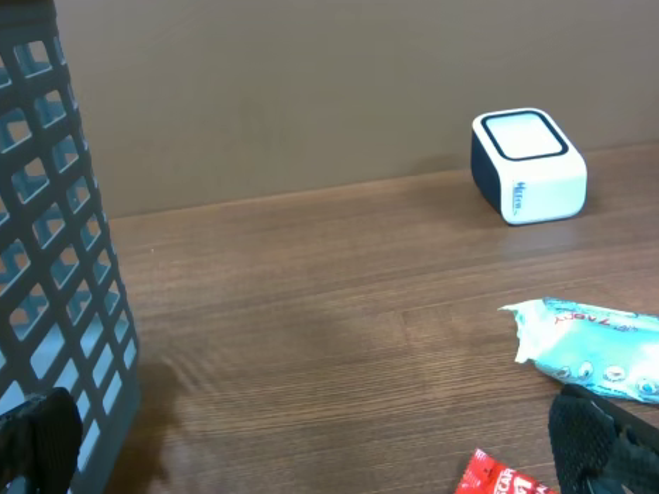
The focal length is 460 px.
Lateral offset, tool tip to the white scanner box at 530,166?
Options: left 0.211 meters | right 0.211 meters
right 0.211 meters

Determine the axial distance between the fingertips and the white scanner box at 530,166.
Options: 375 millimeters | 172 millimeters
375 millimeters

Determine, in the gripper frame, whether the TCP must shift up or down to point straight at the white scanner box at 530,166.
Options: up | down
down

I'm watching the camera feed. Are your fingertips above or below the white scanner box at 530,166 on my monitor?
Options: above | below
below

